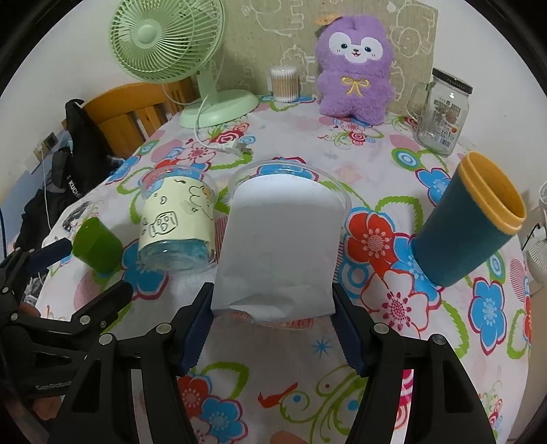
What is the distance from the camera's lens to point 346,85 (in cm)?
26.3

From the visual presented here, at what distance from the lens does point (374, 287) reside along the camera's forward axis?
15.5 cm

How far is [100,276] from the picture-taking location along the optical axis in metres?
0.185

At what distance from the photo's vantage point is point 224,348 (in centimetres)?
14.0

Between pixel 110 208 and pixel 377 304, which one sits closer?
pixel 377 304

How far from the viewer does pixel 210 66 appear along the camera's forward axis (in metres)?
0.297

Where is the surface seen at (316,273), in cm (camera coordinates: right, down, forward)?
(2.0, 1.8, 9.4)

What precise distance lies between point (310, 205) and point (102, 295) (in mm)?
136

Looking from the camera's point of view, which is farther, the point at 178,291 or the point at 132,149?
the point at 132,149

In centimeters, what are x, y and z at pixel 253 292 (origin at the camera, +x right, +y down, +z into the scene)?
(-0.8, 2.5, 8.8)

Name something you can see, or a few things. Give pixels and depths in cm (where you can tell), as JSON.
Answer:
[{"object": "yellow-sleeved cup", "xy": [178, 222], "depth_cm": 13.8}, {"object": "white-sleeved cup", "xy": [279, 239], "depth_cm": 9.5}, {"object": "desk", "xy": [376, 178], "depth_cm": 22.6}, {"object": "teal cup", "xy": [468, 222]}]

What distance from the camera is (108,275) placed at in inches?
7.28

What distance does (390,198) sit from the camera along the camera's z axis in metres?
0.207

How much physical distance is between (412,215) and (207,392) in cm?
25.5

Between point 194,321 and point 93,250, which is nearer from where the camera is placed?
point 194,321

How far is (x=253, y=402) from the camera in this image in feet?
0.376

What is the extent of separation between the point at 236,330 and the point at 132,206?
0.725 feet

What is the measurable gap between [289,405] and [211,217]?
0.158 m
